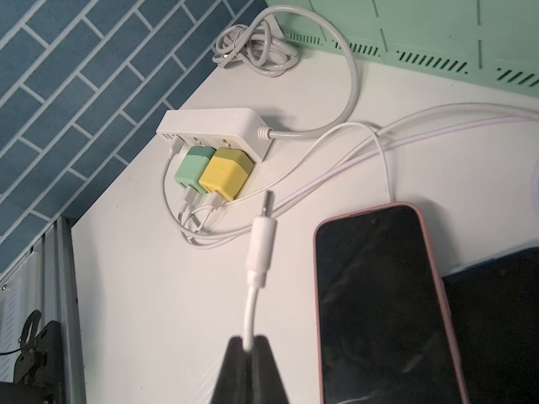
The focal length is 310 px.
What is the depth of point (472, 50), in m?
0.21
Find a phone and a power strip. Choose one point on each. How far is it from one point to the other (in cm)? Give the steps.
Phone: pixel (392, 378), depth ≈ 16.4 cm
Power strip: pixel (219, 128), depth ≈ 30.4 cm
Offset in the image plane ≈ 17.6 cm
Depth offset = 30.4 − 16.4 = 14.0 cm
Distance = √(offset in the image plane² + depth offset²) = √(17.6² + 14.0²) = 22.5 cm
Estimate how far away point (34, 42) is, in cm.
40.8
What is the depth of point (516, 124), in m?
0.20
